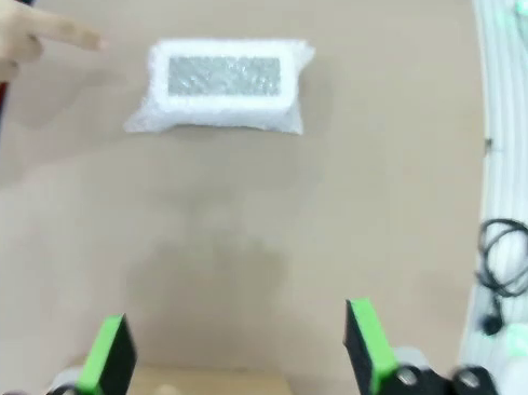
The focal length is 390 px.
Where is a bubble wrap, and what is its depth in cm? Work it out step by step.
Location: (221, 82)
Opposite edges: (218, 125), (219, 39)
Span in pixels = sqrt((219 - 218)^2 + (125 - 39)^2) = 86 px
Actual span ≈ 8.7 cm
Depth = focal length * actual span / span in pixels = 390 * 8.7 / 86 = 39.5 cm
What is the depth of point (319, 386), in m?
0.41
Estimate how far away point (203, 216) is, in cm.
41.6
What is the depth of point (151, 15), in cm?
42.2
